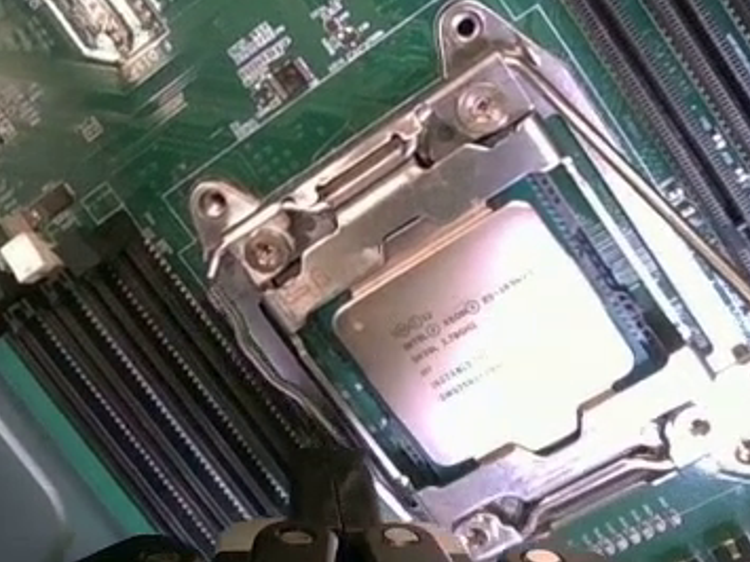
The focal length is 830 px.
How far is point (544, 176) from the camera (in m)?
0.14
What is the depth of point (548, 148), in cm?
13.9
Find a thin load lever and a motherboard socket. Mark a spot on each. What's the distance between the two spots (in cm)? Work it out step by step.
Thin load lever: at (732, 275), depth ≈ 14.4 cm
Motherboard socket: at (520, 317), depth ≈ 14.7 cm
Difference across the image ≈ 3.7 cm
Depth difference = 14.7 − 14.4 = 0.3 cm
Straight-line distance = √(difference across the image² + depth difference²) = √(3.7² + 0.3²) = 3.7 cm
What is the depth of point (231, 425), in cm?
17.2
